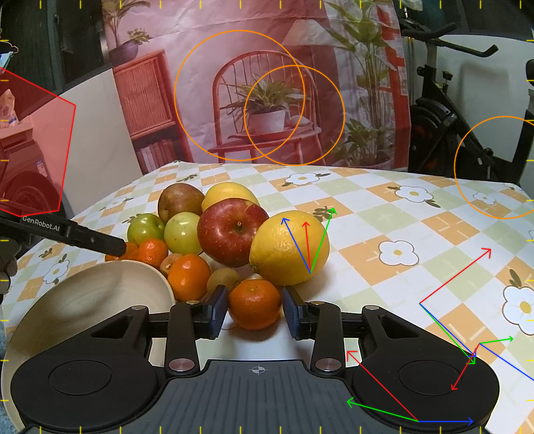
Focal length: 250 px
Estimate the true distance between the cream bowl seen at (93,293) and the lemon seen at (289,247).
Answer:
20.4 cm
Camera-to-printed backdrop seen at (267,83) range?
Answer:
81.0 cm
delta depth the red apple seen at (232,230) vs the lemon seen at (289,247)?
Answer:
3.7 cm
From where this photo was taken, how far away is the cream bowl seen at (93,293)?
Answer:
21.5 cm
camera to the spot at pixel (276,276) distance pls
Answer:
17.7 cm
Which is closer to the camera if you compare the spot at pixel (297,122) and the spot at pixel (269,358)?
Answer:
the spot at pixel (269,358)
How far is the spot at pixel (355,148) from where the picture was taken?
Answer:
99.9 cm
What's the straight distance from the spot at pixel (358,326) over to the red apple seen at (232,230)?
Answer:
14.1 cm
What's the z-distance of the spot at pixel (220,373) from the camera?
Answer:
5.5 cm
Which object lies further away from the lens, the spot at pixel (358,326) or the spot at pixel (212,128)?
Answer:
the spot at pixel (212,128)
